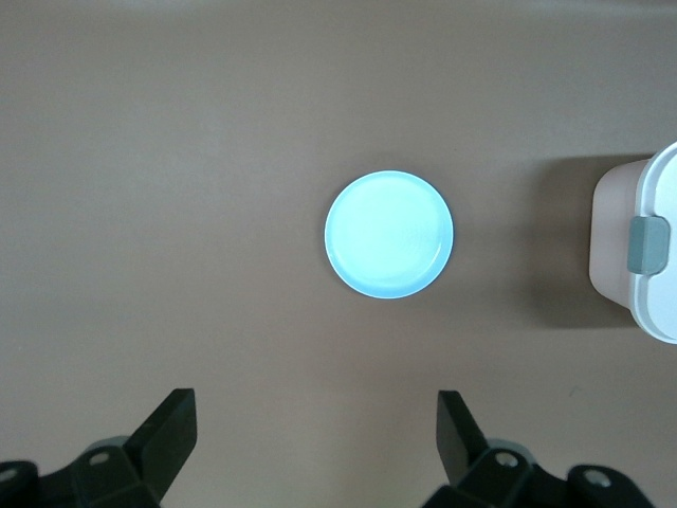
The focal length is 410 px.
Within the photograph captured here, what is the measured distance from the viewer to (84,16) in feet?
1.883

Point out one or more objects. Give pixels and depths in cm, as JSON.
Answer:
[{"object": "table", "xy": [315, 413], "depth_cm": 65.7}, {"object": "blue plate", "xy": [389, 235], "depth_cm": 61.0}]

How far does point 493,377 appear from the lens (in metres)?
0.643

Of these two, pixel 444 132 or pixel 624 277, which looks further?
pixel 444 132

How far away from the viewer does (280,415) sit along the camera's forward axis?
65.9 centimetres

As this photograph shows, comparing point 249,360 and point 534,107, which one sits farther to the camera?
point 249,360

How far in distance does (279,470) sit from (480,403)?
0.346 metres

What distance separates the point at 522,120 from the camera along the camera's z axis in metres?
0.585

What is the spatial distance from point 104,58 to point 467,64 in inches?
20.36

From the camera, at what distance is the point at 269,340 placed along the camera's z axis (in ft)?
2.101

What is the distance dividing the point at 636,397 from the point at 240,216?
68.0cm

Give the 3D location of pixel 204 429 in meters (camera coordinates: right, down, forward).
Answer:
(-0.224, 0.278, 0.665)

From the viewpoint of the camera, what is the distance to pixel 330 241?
604mm

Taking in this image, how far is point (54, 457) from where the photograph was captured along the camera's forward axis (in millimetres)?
677

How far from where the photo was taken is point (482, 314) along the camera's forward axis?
2.062 ft

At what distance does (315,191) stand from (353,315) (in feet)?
0.649

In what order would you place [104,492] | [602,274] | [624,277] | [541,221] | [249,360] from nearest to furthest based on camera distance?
[104,492] < [624,277] < [602,274] < [541,221] < [249,360]

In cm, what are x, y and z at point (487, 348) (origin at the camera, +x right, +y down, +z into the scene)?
(22.6, 14.0, 63.6)
